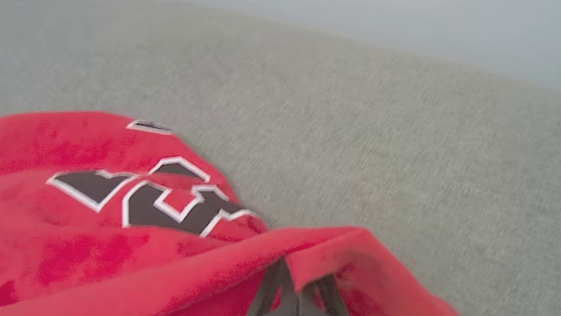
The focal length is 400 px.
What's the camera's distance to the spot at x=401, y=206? Roughly 0.245 m
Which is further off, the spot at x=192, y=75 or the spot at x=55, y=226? The spot at x=192, y=75
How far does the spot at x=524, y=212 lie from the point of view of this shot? Roughly 0.235 m
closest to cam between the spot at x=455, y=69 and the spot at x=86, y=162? The spot at x=86, y=162
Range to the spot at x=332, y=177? Roughly 0.266 m
